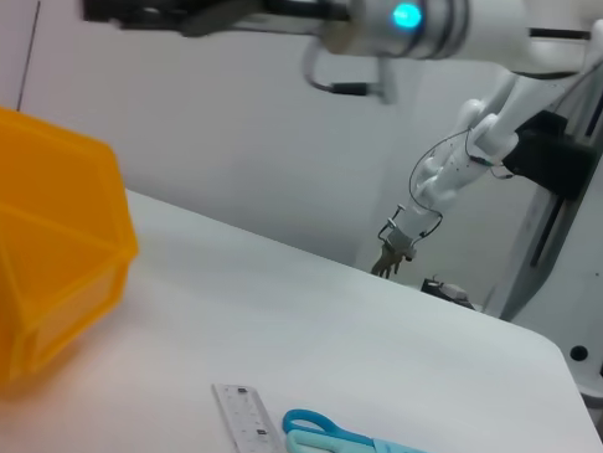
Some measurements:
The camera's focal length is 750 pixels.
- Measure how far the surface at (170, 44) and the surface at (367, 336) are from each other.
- 36.4 centimeters
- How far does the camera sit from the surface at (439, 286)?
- 216.1 centimeters
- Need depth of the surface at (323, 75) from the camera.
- 77.2 centimeters
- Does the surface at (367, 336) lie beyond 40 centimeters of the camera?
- yep
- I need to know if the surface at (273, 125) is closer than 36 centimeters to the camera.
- nope
